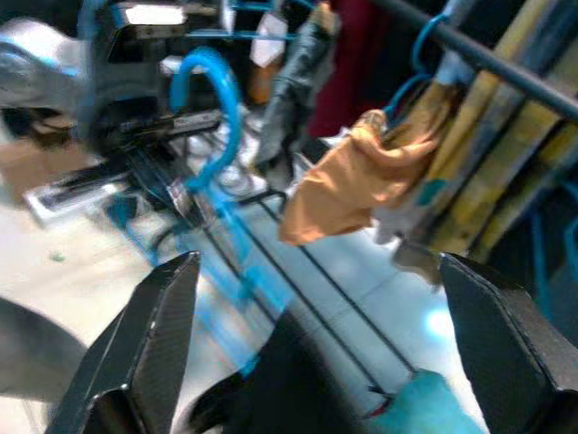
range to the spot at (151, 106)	0.27 m
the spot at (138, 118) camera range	0.27 m
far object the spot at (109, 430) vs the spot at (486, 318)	The spot at (486, 318)
